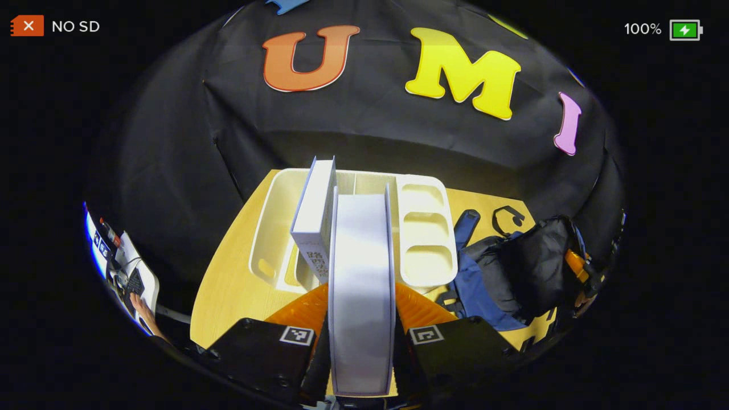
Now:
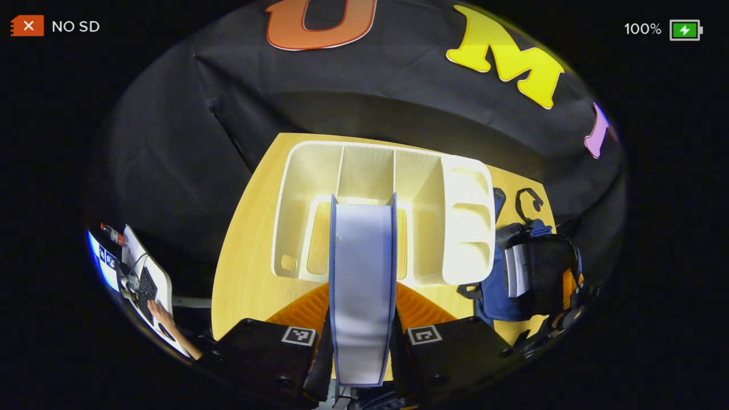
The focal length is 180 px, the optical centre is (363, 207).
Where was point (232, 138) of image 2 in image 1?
[230, 170]
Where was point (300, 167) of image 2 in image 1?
[283, 191]
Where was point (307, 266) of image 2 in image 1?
[285, 278]
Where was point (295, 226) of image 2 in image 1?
[274, 239]
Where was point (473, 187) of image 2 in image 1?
[429, 201]
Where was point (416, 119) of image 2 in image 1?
[385, 154]
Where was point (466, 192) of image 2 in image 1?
[421, 205]
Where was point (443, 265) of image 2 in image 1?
[402, 271]
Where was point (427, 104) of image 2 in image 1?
[392, 138]
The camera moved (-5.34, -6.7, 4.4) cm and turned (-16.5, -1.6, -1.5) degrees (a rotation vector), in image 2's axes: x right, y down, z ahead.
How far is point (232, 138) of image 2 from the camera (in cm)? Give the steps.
Match in image 1: (230, 170)
Lens distortion: too large to triangulate
Depth ~ 51.5 cm
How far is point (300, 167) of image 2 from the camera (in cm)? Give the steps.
Match in image 1: (283, 191)
Lens distortion: too large to triangulate
Depth ~ 29.4 cm
